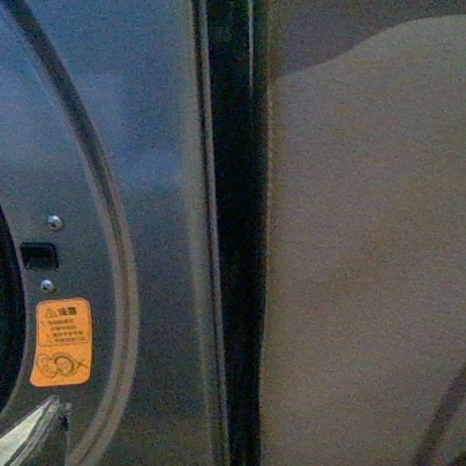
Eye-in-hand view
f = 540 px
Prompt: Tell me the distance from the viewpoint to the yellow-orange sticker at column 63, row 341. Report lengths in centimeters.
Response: The yellow-orange sticker at column 63, row 341 sits about 30.4cm away.

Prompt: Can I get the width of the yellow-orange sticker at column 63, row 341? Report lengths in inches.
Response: Close to 1.3in.

